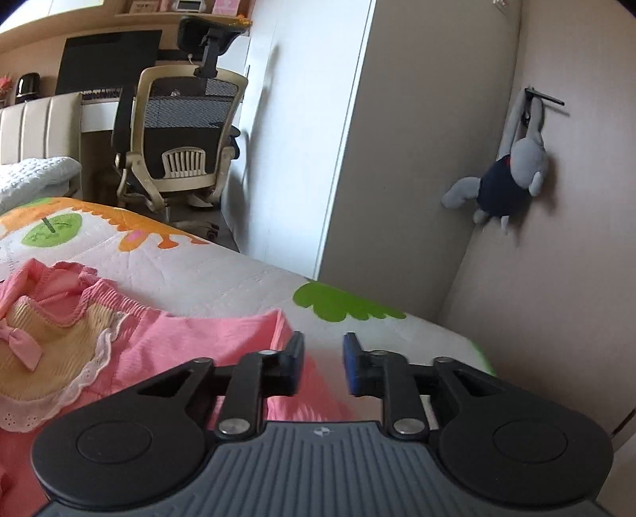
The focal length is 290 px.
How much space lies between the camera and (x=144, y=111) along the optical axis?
2.683 ft

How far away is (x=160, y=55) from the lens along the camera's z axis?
1353 millimetres

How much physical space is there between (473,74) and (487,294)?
2.247 feet

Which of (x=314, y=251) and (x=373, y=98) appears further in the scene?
(x=314, y=251)

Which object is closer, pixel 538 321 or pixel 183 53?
pixel 538 321

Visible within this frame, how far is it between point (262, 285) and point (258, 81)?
1.25 m

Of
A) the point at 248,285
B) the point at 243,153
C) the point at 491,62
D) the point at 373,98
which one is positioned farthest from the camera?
the point at 243,153

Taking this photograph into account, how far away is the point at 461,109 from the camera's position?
2.215 ft

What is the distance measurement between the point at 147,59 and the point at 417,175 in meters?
1.84

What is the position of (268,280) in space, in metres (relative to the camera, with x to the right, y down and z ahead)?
(-0.062, 0.015, 0.341)

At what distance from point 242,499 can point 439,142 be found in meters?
0.83

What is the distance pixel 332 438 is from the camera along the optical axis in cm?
5.2

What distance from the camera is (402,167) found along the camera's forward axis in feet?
2.27

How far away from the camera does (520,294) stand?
0.74 metres

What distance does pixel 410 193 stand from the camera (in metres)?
0.74

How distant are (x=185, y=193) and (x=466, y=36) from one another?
3.813 ft

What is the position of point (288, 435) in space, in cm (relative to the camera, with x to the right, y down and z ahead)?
(-0.7, 3.4, 5.3)

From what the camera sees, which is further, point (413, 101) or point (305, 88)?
point (305, 88)

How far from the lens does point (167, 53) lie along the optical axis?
137.8 cm

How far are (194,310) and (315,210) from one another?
0.51m

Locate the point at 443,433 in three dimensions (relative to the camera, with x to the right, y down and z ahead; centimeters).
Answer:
(2.6, 3.5, 5.2)

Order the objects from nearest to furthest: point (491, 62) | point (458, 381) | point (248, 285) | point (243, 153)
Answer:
point (458, 381), point (248, 285), point (491, 62), point (243, 153)

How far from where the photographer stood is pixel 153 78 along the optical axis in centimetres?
74.5
